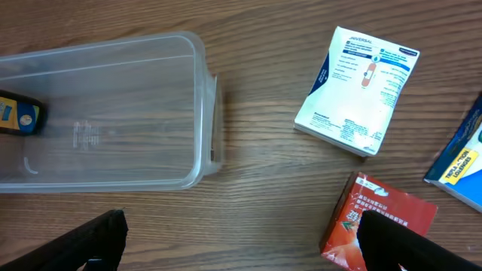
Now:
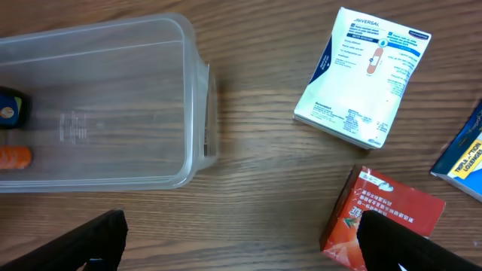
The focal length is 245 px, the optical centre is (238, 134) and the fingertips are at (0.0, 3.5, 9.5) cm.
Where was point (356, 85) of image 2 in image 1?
[352, 97]
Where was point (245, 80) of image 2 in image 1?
[249, 91]
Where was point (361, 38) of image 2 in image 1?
[356, 54]
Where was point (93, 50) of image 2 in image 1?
[108, 63]
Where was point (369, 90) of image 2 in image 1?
[364, 101]
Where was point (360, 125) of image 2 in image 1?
[356, 133]
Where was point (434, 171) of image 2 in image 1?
[427, 178]
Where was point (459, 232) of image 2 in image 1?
[453, 237]
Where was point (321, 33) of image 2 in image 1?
[320, 49]
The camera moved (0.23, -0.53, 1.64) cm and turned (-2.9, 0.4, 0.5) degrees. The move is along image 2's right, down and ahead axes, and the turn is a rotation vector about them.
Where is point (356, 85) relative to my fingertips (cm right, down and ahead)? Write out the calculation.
In image 1: (352, 97)
Lens distortion: small
With the camera's turn undone = (352, 97) rotated by (2.9, -0.4, -0.5) degrees = (351, 83)
Shift in x = 351 − 356 = -5 px, too small to triangulate
Depth ≈ 21.4 cm
Right of the camera = (x − centre x) × depth ÷ focal length = (356 − 238) × 21.4 ÷ 245 = 10.3 cm
Down from the camera = (y − centre y) × depth ÷ focal length = (85 − 134) × 21.4 ÷ 245 = -4.3 cm
From the fingertips = (right, down, depth) − fingertips = (10.3, -4.3, 21.4) − (0.0, 3.5, 9.5) = (10.3, -7.8, 11.9) cm
Between the fingers? no
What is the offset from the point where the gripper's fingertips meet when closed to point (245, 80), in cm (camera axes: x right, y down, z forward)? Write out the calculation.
In image 1: (249, 91)
Lens distortion: small
With the camera's turn undone = (249, 91) rotated by (2.9, -0.4, -0.5) degrees = (247, 78)
Shift in x = 247 − 245 = 2 px, too small to triangulate
Depth ≈ 27.3 cm
Right of the camera = (x − centre x) × depth ÷ focal length = (245 − 238) × 27.3 ÷ 245 = 0.8 cm
Down from the camera = (y − centre y) × depth ÷ focal length = (80 − 134) × 27.3 ÷ 245 = -6.0 cm
From the fingertips = (right, down, depth) − fingertips = (0.8, -6.0, 27.3) − (0.0, 3.5, 9.5) = (0.8, -9.5, 17.8) cm
Between the fingers? no
